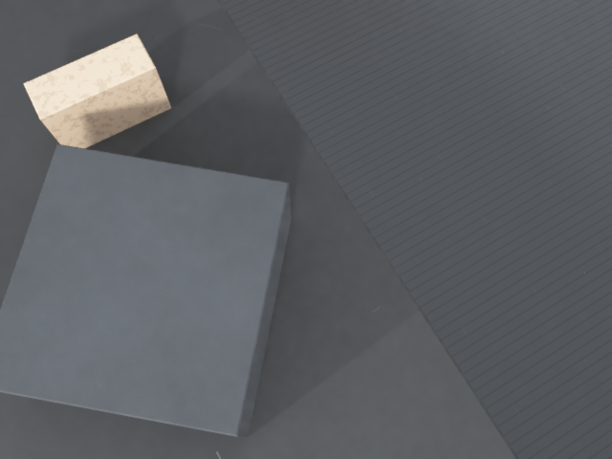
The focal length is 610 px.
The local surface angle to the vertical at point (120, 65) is 90 deg.
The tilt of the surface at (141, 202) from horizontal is 0 deg.
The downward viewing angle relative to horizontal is 71 deg.
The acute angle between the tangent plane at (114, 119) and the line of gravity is 0 deg.
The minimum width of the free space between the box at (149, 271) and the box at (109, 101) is 2.7cm.
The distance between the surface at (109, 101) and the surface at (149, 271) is 12.0cm.
